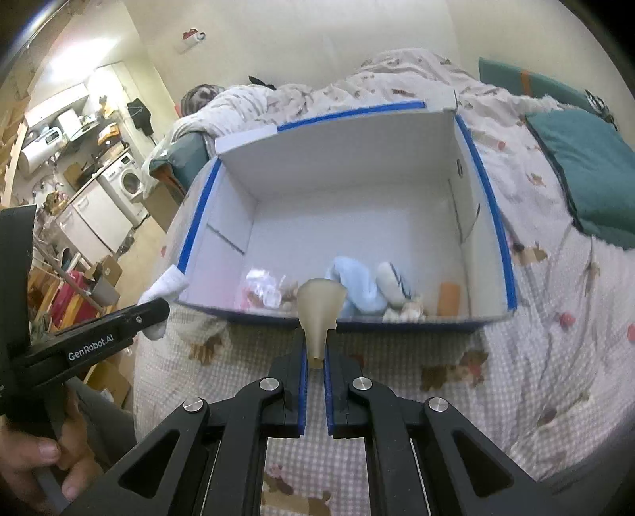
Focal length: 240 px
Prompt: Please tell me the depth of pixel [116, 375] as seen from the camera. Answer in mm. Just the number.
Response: 821

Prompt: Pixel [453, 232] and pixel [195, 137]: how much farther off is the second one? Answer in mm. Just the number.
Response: 320

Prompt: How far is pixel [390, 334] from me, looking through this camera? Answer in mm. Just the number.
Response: 258

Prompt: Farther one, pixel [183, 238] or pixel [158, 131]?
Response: pixel [158, 131]

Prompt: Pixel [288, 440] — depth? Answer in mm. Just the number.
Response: 199

